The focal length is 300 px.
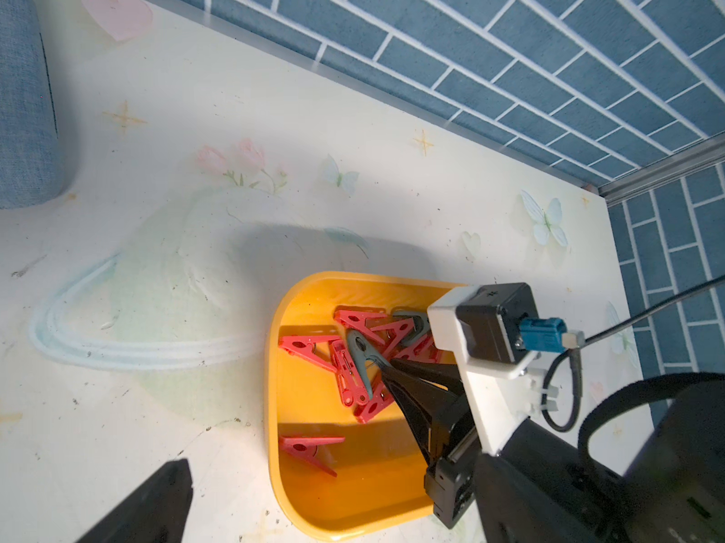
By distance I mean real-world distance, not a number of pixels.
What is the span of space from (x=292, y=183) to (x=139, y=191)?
130mm

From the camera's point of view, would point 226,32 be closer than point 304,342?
No

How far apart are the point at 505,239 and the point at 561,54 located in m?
0.211

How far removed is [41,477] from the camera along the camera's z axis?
0.522 ft

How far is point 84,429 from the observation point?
175 mm

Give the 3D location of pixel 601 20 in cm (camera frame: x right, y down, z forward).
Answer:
(25.3, -25.1, 37.0)

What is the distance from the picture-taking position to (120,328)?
0.651 ft

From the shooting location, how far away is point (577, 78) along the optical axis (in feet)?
1.426

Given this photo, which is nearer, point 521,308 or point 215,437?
point 521,308

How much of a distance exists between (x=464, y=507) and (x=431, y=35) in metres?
0.418

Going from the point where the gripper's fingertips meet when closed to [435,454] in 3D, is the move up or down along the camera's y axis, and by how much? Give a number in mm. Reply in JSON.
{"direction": "down", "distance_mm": 55}

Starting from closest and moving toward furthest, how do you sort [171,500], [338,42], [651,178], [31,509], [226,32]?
[171,500] < [31,509] < [226,32] < [338,42] < [651,178]

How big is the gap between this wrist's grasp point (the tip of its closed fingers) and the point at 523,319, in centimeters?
11.1

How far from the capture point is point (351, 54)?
0.371 meters

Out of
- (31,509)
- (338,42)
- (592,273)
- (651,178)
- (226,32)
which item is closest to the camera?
(31,509)

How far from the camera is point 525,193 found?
513 millimetres

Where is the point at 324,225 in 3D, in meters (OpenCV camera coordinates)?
(-0.041, -0.042, 0.307)

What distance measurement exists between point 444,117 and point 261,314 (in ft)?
1.274

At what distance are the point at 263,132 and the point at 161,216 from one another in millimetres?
126

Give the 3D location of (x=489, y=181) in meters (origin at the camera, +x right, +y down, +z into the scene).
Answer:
(0.180, -0.120, 0.471)

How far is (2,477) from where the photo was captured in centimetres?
15.1

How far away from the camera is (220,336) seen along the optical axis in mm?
232

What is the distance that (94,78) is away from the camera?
0.229 m

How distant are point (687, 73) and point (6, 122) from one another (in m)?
0.700

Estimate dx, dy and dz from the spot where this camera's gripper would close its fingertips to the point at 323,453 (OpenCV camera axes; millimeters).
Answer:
(-25, 90, 158)

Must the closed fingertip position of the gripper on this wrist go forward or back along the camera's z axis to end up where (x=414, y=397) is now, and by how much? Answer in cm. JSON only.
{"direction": "forward", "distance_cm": 13.4}

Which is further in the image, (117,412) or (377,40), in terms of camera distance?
(377,40)
